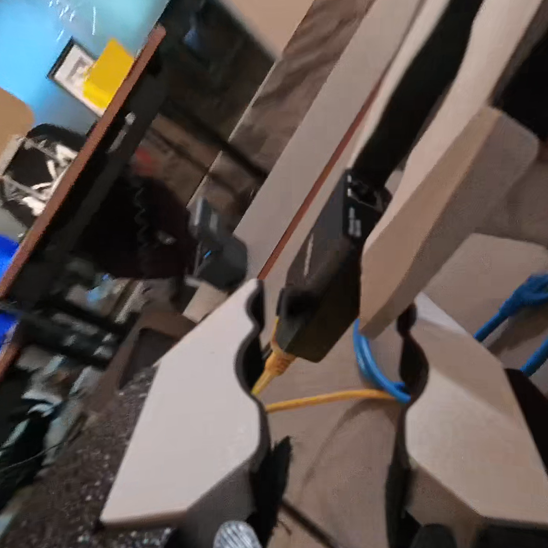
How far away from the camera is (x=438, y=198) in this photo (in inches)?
3.33

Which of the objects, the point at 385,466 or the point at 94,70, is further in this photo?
the point at 94,70

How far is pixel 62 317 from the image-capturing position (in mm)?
2892

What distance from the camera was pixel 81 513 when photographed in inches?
2.48

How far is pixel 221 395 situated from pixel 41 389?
4.253 metres

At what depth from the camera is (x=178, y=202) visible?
202.8 cm

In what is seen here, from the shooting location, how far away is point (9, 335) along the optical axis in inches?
65.25

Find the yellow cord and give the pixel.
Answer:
(320, 399)

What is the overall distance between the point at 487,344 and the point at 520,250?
0.203 ft

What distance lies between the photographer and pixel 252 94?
4.044 metres

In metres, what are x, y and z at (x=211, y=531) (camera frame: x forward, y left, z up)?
(0.065, 0.010, -0.046)

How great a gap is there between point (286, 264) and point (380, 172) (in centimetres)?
29.4

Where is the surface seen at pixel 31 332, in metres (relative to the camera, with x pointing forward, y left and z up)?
(1.735, 0.960, -0.261)

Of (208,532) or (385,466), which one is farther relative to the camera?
(385,466)

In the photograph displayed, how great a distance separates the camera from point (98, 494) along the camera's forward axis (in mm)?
66

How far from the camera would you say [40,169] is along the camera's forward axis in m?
1.903

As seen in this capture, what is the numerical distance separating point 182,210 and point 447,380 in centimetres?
207.2
